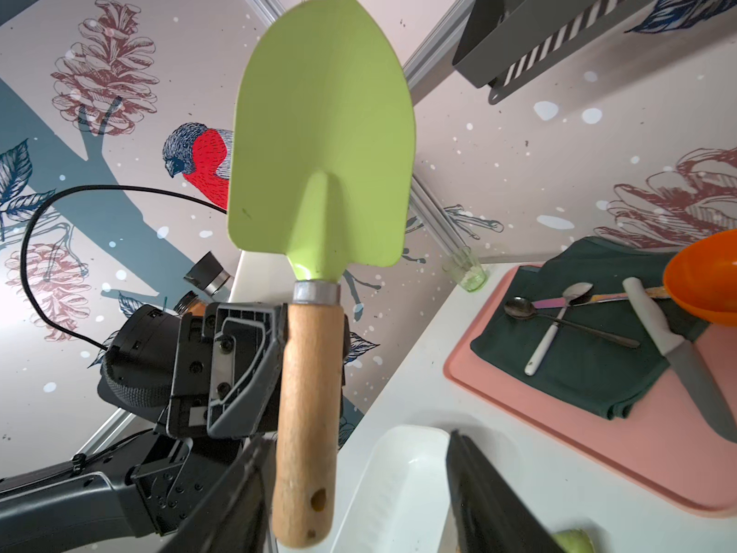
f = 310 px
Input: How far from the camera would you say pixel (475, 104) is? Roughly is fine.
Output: 54 cm.
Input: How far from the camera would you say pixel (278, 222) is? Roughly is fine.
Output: 11 cm.
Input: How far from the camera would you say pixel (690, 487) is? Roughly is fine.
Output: 28 cm.
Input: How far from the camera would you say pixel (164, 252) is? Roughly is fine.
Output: 60 cm.
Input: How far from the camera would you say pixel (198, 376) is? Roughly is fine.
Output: 16 cm.
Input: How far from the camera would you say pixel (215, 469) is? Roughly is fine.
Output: 22 cm.
